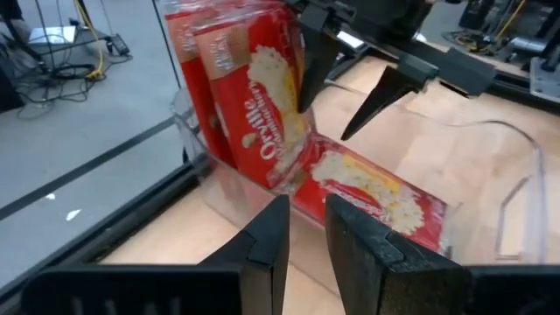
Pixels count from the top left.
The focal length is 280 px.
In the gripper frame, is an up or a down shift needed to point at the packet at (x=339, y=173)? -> down
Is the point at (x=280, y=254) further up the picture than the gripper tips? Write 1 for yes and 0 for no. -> 0
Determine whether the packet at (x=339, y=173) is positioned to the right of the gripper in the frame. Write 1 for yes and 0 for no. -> 1
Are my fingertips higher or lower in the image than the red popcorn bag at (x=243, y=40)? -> lower
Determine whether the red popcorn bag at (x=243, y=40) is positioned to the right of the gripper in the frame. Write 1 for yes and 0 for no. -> 0
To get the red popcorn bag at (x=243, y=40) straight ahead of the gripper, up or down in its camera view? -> up
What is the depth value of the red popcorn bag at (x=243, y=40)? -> 7.8 inches
